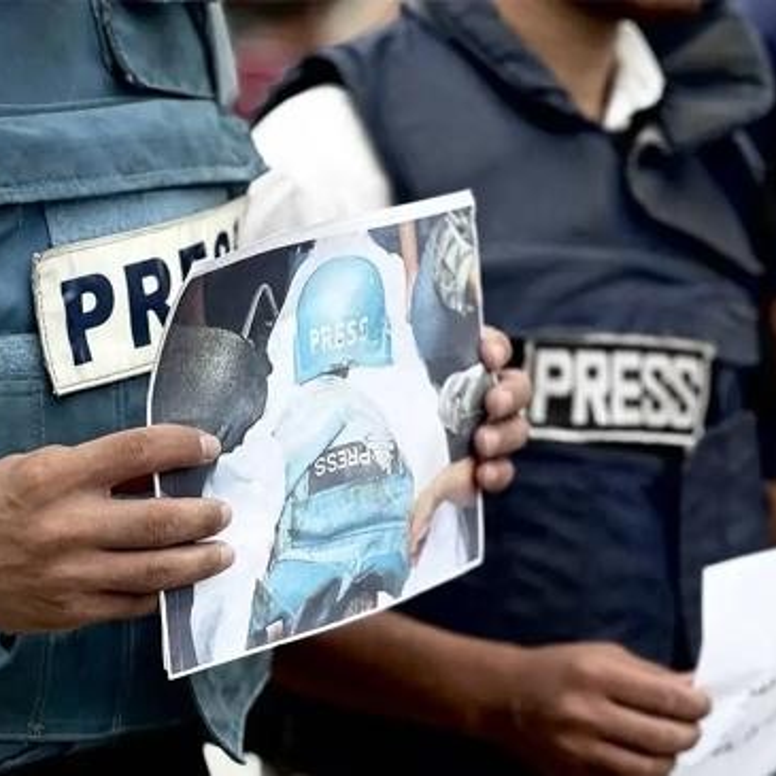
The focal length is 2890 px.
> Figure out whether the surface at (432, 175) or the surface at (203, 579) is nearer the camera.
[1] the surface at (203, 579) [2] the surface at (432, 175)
1
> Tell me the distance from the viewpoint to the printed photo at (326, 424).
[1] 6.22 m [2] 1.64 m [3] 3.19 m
2
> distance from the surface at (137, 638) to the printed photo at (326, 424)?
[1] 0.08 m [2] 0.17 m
2
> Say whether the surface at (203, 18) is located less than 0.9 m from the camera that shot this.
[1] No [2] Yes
1
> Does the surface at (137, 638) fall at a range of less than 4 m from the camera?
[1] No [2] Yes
2
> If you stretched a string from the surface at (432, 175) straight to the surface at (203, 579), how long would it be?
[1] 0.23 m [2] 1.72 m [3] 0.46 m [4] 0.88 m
3
